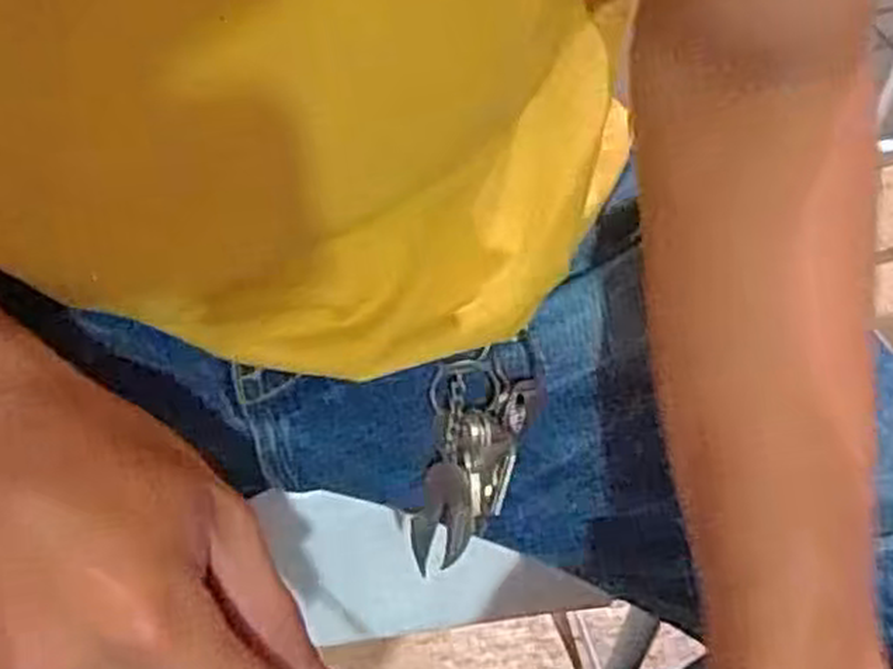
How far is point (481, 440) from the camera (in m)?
0.378
